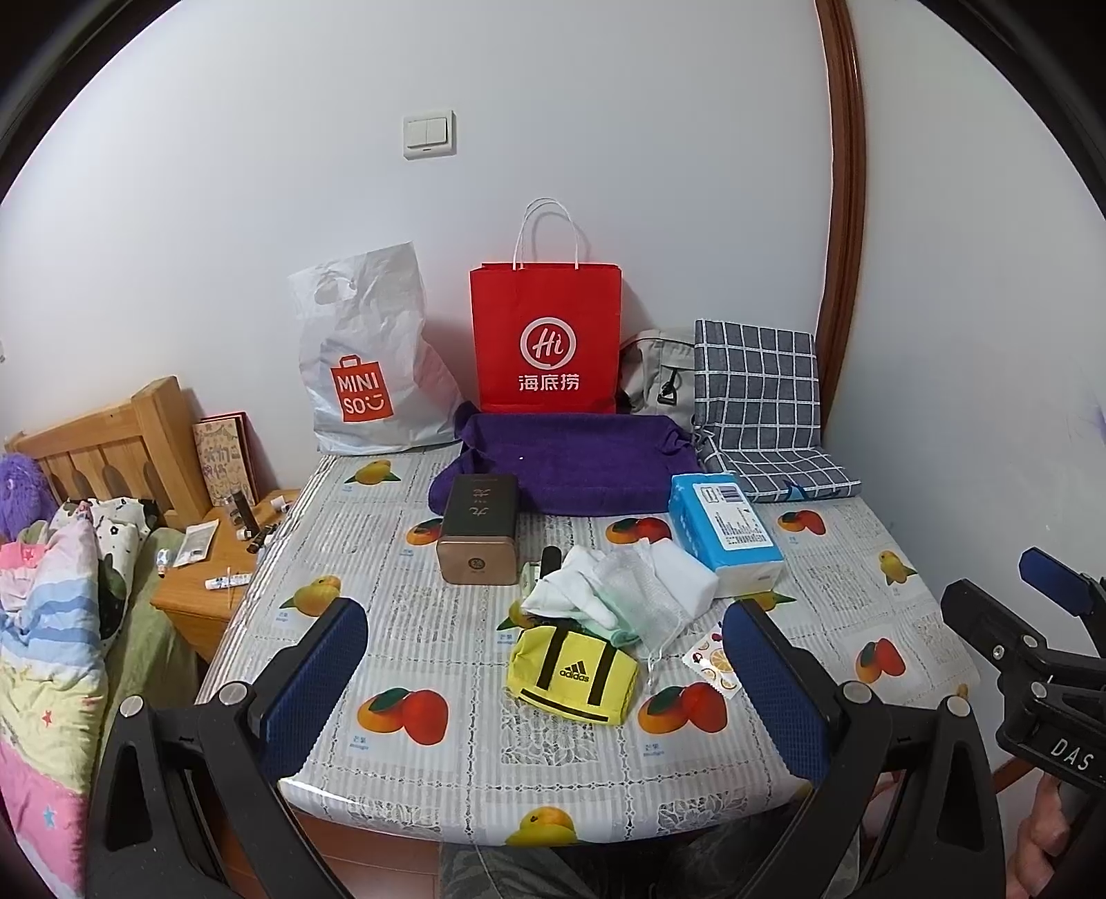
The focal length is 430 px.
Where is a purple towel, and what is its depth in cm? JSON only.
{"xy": [564, 464], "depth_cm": 63.2}
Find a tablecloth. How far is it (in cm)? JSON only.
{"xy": [692, 768], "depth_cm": 27.5}
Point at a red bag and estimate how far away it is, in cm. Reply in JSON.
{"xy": [547, 346], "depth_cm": 63.6}
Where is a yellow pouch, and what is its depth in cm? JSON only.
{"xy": [572, 675], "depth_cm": 33.9}
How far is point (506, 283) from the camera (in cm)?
57.9
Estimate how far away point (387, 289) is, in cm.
49.7
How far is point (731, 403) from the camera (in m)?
0.630
